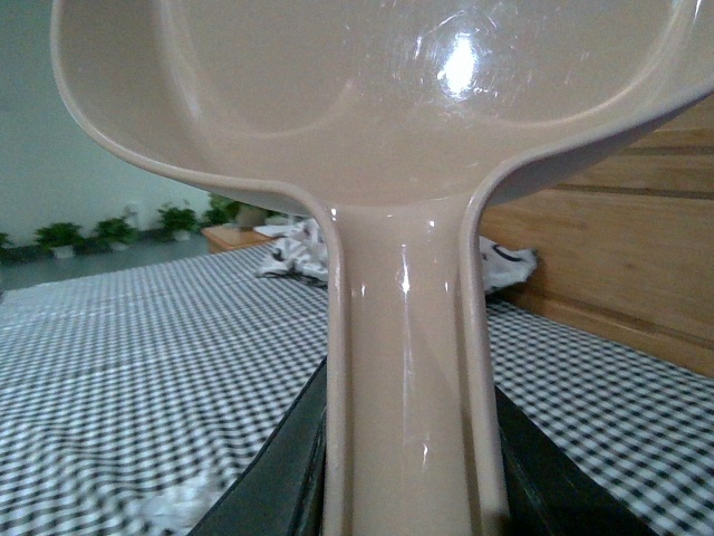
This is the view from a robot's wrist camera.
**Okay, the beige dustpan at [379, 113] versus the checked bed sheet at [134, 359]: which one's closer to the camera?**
beige dustpan

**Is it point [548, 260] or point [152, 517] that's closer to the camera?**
point [152, 517]

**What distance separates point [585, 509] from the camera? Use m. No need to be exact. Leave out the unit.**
0.07

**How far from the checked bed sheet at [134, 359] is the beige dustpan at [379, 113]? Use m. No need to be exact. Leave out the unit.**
0.76

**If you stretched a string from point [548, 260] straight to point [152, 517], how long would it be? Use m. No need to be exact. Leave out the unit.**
0.74

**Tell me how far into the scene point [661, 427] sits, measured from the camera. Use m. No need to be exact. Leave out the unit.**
0.51

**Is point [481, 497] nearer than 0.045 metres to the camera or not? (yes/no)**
no

